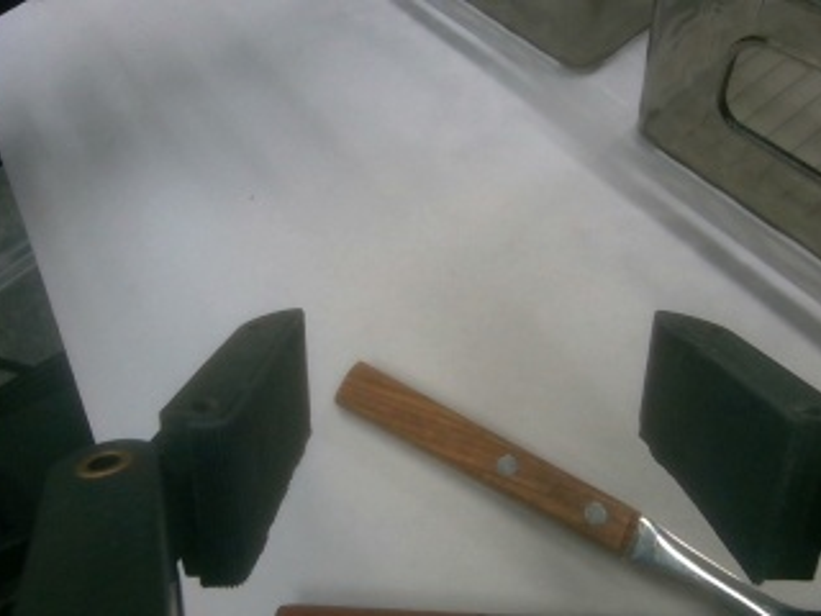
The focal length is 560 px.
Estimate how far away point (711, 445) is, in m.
0.082
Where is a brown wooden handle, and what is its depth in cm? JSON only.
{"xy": [432, 427], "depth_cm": 17.1}
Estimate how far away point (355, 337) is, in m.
0.203
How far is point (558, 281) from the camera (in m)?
0.196
